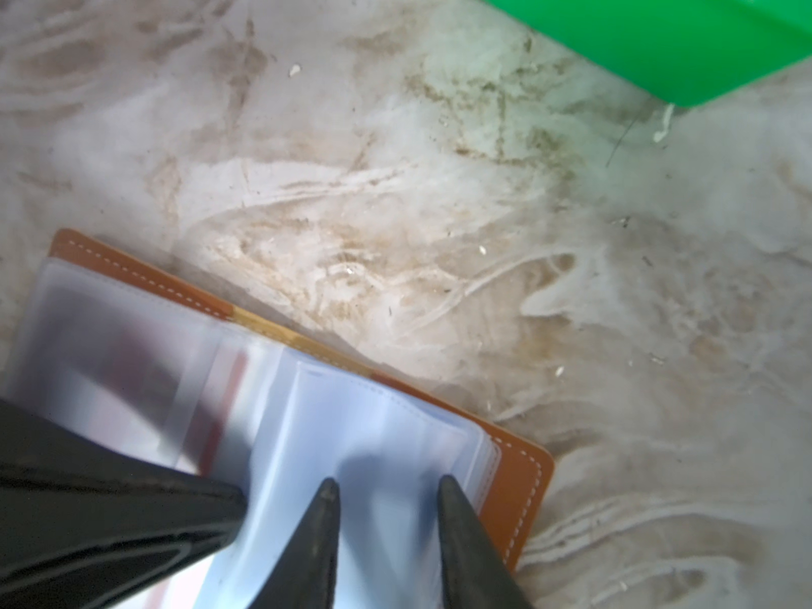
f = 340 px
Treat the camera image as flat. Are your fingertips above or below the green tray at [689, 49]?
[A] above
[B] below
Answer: B
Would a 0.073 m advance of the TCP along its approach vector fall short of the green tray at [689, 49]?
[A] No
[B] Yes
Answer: A
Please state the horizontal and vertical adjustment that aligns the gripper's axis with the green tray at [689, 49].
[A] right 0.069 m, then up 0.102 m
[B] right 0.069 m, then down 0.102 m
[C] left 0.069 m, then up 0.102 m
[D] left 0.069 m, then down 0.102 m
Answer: A
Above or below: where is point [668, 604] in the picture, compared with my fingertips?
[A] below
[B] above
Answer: A
